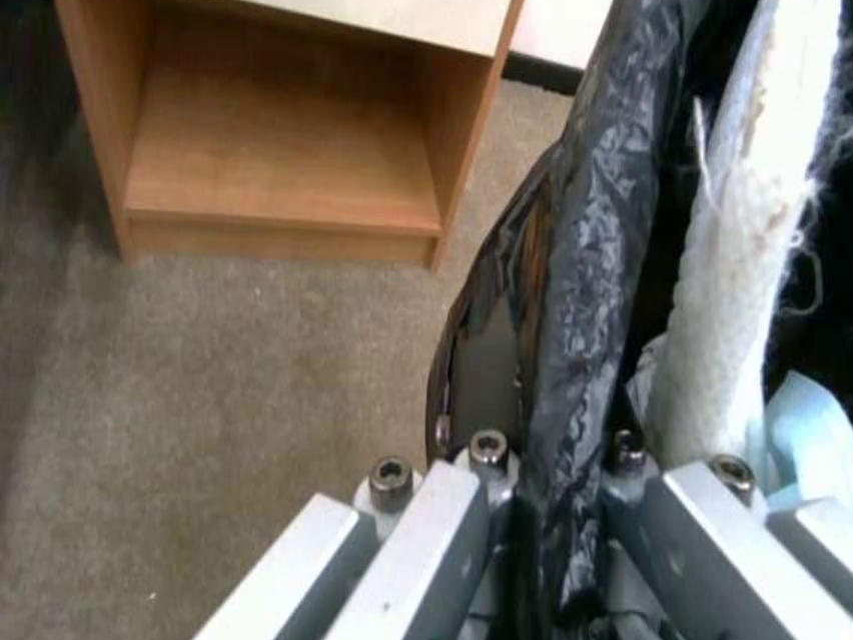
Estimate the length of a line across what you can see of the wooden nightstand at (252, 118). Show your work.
Physical size ≈ 39.4 cm
Endpoints: (87, 118), (485, 118)
Size in pixels = 485 - 87 = 398 px
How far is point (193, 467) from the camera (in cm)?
52.4
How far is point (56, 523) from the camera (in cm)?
46.3
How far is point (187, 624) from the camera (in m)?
0.467
